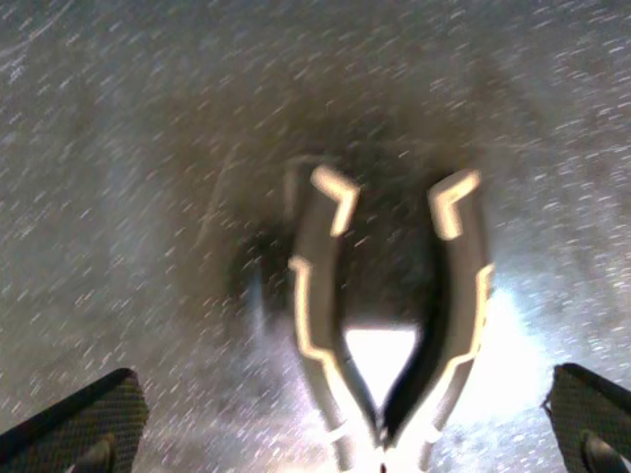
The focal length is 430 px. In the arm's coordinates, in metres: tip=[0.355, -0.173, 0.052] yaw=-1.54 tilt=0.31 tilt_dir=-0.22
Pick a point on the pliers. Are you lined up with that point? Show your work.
Pliers: at (381, 442)
Going straight down, the gripper lands at: (336, 348)
Gap right in the image ≈ 0.015 m
Gap up in the image ≈ -0.035 m
Image right, in the arm's axes = (cos(yaw), sin(yaw)) = (cos(-1.54), sin(-1.54)) = (0.031, -1.000)
Image up, in the arm's axes = (-sin(yaw), cos(yaw)) = (1.000, 0.031)
Move = gap right × image right + gap up × image up = 0.015 × (0.031, -1.000) + (-0.035) × (1.000, 0.031) = (-0.035, -0.016) m
New position = tip + move = (0.355, -0.173) + (-0.035, -0.016) = (0.320, -0.189) m
Length of the move = √((-0.035)² + (-0.016)²) = 0.038 m
Lined up (within 0.02 m)? 0.038 ≥ 0.02, so no
